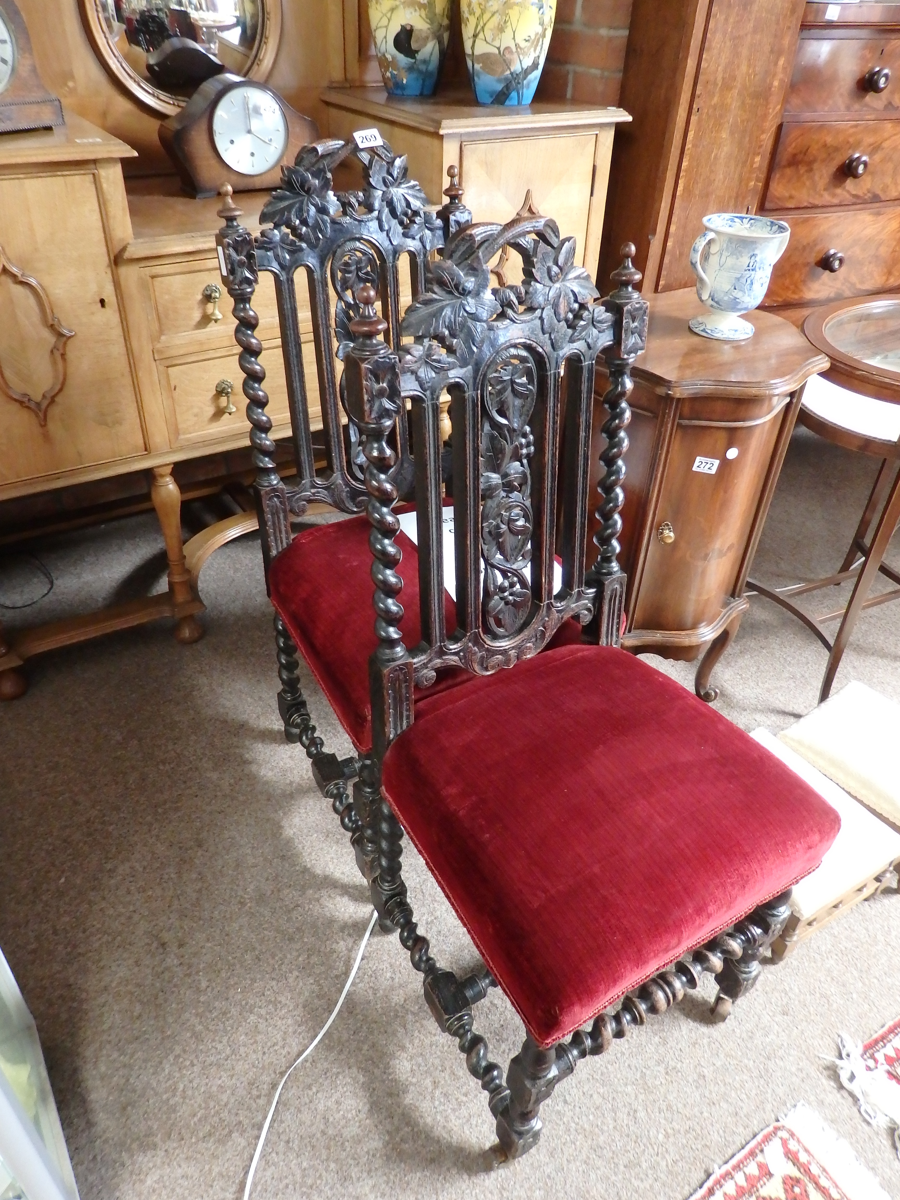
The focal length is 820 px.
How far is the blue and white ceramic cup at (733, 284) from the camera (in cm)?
143.9
